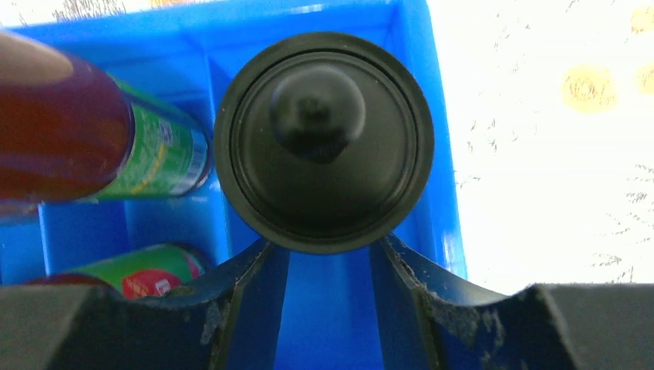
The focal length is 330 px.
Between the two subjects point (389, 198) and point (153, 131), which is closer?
point (389, 198)

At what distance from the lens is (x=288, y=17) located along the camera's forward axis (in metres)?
0.126

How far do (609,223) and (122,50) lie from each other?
0.274 meters

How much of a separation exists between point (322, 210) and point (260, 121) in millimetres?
26

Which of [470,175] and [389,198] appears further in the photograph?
[470,175]

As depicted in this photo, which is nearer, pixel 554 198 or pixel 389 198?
pixel 389 198

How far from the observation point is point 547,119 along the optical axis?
203 millimetres

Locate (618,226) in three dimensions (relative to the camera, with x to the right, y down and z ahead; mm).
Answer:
(175, 23, 201)

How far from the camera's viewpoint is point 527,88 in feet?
0.666

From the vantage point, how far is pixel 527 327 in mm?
34

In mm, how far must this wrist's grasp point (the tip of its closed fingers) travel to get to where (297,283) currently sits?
68

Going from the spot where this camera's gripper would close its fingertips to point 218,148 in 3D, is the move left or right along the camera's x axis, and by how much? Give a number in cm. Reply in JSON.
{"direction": "left", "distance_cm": 2.7}

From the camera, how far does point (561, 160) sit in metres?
0.202

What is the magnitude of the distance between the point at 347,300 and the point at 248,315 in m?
0.131

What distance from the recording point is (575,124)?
0.663 feet

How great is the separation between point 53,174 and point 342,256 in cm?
14.4

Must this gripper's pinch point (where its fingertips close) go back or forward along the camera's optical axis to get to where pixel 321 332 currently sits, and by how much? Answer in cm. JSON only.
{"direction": "forward", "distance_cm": 5.1}

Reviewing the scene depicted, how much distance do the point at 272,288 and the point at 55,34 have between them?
0.415 feet

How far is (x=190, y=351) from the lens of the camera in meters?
0.054

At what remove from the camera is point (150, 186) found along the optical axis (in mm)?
146

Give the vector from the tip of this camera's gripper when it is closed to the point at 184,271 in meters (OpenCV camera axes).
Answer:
(-0.074, 0.025, 0.022)

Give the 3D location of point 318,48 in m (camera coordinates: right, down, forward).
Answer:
(-0.003, -0.035, 0.082)

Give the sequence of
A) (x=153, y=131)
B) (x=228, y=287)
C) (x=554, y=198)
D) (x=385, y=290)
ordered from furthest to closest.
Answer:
(x=554, y=198), (x=153, y=131), (x=385, y=290), (x=228, y=287)

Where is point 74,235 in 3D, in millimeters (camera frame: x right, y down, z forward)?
(-131, 24, 169)

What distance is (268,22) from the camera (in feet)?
0.420

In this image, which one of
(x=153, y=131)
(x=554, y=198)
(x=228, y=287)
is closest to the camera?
(x=228, y=287)

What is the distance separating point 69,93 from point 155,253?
98 mm
